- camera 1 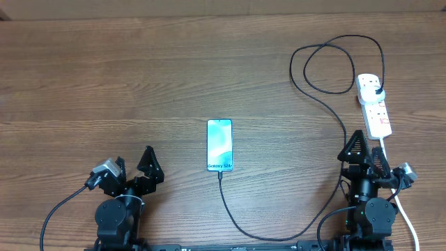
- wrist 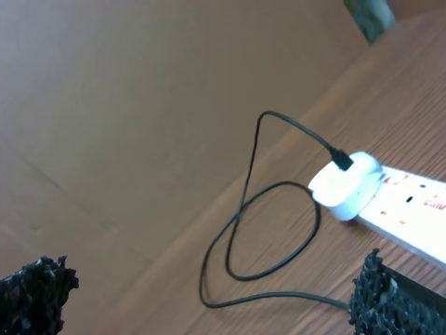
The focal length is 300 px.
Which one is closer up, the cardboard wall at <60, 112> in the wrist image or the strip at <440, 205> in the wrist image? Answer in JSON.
{"result": "strip"}
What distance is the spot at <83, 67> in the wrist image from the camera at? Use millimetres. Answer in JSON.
{"result_mm": 548}
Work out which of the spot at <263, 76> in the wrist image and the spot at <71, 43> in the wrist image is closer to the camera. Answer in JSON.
{"result": "spot at <71, 43> in the wrist image"}
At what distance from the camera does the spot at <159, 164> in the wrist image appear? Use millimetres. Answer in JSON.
{"result_mm": 618}
